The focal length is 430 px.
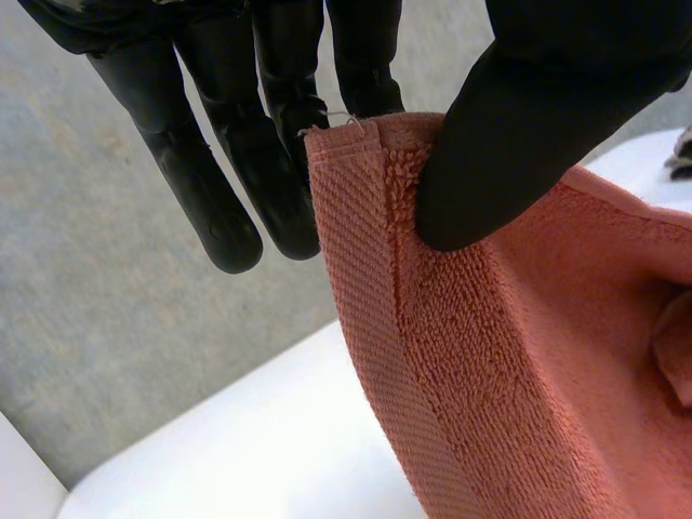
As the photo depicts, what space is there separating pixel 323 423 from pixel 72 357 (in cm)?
41.4

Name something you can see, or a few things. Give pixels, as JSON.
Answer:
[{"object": "towel", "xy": [519, 380]}]

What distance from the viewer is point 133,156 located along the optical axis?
0.61 metres

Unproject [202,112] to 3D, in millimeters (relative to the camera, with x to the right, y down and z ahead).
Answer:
(-216, -225, 632)

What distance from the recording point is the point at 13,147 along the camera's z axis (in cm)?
56.9

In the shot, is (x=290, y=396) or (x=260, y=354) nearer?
(x=290, y=396)

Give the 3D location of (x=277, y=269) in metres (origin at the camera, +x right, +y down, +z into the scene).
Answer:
(-0.115, 0.011, 0.699)

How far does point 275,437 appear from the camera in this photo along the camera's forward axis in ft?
1.57

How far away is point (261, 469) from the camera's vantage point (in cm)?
43.5

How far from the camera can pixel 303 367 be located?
0.62 m

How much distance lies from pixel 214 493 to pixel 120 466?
26.6 centimetres

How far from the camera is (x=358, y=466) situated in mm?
373

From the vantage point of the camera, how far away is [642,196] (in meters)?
0.60

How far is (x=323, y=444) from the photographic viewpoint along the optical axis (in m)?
0.42

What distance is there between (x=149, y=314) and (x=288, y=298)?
0.702 ft

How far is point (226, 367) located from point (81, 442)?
23.7cm

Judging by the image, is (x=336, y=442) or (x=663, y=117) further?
(x=663, y=117)

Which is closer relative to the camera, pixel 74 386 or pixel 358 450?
pixel 358 450
